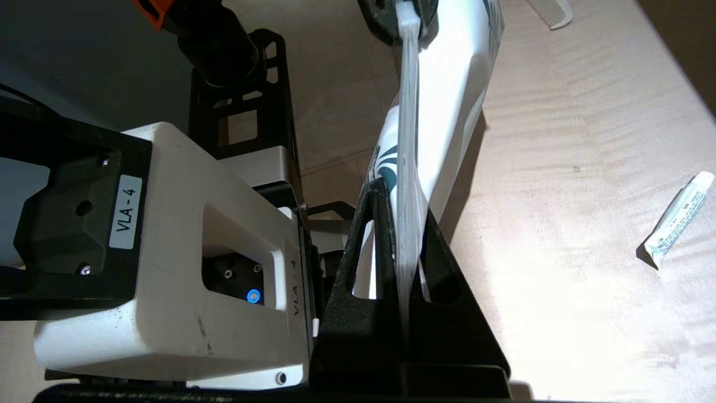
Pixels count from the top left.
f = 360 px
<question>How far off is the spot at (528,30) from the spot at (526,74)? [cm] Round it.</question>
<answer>That's roughly 5cm.</answer>
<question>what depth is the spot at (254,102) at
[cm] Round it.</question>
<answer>Roughly 52cm from the viewpoint.</answer>
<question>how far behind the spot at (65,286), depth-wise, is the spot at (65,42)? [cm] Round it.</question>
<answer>The gap is 57cm.</answer>
